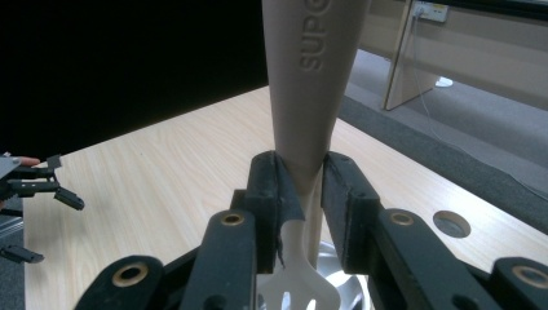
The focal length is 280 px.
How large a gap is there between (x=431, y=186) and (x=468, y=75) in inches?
51.13

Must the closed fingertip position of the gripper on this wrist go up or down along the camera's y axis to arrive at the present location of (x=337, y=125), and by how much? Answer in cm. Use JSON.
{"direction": "up", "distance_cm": 6.9}

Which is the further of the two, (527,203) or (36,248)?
(527,203)

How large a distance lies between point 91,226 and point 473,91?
2.49 m

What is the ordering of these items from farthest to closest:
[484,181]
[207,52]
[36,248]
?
[484,181] > [207,52] > [36,248]

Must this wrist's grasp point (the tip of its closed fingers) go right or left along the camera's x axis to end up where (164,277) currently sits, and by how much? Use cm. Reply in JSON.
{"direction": "left", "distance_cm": 3.2}

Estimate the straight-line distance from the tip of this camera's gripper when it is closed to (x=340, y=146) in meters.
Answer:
0.46

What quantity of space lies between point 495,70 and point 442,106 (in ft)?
2.00

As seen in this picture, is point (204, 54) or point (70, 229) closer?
point (70, 229)

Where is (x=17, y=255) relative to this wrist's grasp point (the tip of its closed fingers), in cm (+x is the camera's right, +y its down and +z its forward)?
(-31.1, 11.2, 21.7)

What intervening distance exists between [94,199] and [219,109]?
1.078ft

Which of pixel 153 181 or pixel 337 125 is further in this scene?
pixel 337 125

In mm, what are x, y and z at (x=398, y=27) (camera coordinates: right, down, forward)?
(713, -724, 1591)

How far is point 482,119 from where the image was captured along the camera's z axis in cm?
178.7

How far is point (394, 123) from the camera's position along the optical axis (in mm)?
1794

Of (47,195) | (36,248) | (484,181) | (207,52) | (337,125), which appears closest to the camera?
(36,248)

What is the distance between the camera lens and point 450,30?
140.3cm

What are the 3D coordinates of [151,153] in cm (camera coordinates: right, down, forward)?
(-24.0, -0.3, 55.4)

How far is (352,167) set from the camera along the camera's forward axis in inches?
3.45

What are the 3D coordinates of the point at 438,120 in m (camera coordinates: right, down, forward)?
(1.057, -0.218, 1.788)

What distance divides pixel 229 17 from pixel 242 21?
0.133ft

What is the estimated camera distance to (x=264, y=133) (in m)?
0.59

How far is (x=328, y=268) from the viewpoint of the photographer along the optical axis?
349 millimetres

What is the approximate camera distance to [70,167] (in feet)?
1.75

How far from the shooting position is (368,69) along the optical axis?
242.4 cm

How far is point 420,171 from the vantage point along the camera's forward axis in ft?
1.63

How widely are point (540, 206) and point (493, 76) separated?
24.71 inches
